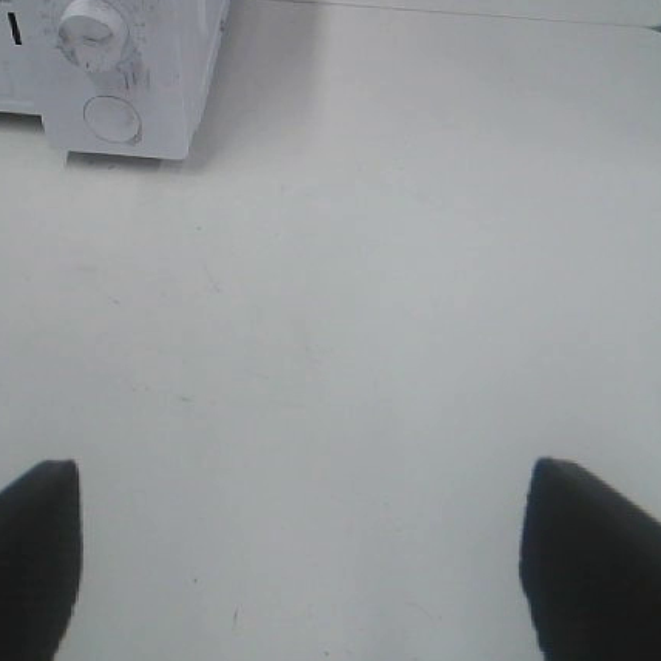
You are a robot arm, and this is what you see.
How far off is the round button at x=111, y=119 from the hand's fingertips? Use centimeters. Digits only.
42.3

